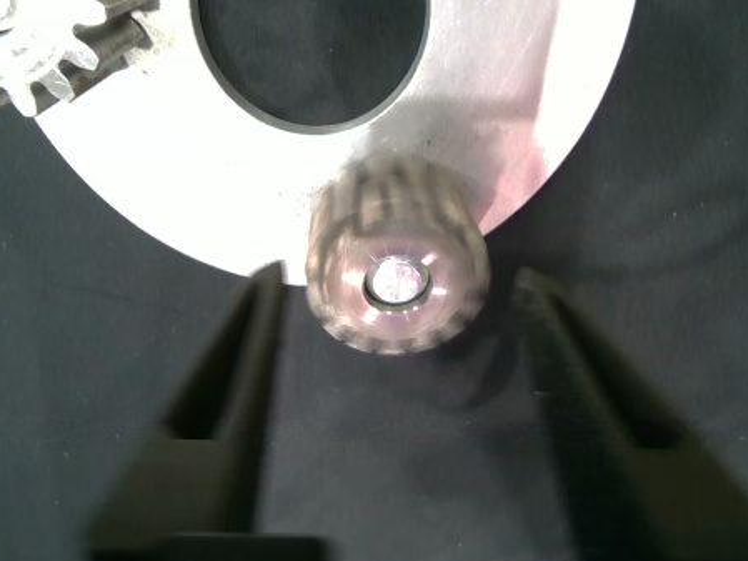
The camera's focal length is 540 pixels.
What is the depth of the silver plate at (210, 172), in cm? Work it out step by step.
Real size: about 12.5 cm
Opposite edges: (52, 142), (575, 142)
Size in the image = 575 - 52 = 523 px
Depth = focal length * real size / size in the image = 540 * 12.5 / 523 = 12.9 cm
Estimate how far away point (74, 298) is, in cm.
16.2
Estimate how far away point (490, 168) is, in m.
0.13
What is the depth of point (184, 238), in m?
0.14
